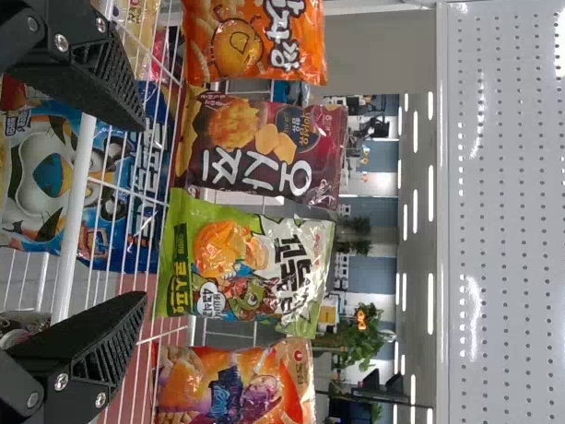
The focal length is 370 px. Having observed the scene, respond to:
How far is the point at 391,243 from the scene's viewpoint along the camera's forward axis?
7.461 metres

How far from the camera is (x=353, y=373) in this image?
7023mm

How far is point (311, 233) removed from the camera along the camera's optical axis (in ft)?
1.702

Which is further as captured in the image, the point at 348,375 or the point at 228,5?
the point at 348,375

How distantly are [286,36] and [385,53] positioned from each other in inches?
64.24

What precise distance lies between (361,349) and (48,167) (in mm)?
7401

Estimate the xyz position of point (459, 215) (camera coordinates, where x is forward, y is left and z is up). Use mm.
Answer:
(485, -239, -4)

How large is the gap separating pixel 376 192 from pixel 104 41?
773.7 cm

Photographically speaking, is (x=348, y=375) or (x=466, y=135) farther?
(x=348, y=375)

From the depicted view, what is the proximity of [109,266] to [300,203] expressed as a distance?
277mm

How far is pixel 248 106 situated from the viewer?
0.467 metres

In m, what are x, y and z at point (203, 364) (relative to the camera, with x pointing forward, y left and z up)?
(0.458, 0.100, -0.193)

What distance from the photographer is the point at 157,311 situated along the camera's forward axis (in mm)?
441

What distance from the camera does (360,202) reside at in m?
7.744

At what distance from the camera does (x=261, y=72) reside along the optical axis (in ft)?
1.775

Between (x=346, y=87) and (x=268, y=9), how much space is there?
6.411 ft

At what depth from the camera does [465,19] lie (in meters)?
0.534

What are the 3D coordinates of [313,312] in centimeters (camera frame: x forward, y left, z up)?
(52.0, -4.5, -14.5)

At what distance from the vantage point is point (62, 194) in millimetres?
490

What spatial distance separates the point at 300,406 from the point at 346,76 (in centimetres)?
207.2
